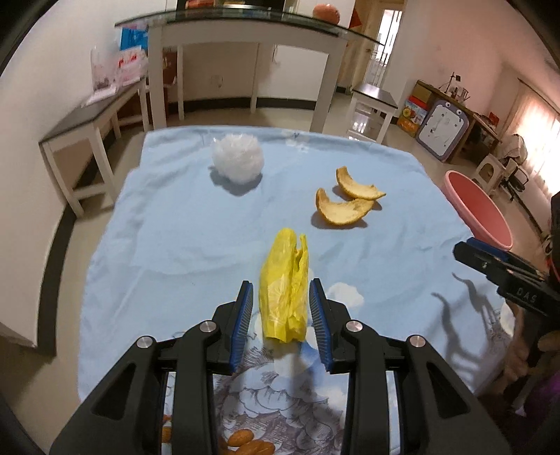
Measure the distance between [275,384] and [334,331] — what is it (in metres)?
0.086

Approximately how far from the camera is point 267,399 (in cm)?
11.4

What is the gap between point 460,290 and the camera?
0.189 m

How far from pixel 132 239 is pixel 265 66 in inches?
74.13

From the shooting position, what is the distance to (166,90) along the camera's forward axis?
1216 mm

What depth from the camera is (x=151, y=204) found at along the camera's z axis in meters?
0.211

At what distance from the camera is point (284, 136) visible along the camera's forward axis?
329 mm

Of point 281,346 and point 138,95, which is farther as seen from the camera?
point 138,95

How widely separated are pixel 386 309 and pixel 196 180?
25.5cm

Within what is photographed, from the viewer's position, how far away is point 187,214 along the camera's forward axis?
21.3 cm

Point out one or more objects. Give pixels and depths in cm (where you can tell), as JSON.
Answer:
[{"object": "yellow wrapper", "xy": [285, 290], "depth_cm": 14.8}, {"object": "pink bin", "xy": [480, 209]}]

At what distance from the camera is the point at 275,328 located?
12.9 cm

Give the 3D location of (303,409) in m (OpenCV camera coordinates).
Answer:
(0.016, 0.124, 0.110)

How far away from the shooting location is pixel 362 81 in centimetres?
264.1

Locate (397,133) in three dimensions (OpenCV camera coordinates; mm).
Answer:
(1371, -1136, 2063)

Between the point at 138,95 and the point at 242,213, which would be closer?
the point at 242,213

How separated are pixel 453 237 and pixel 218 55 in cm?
186.9

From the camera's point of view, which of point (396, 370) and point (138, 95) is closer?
point (396, 370)
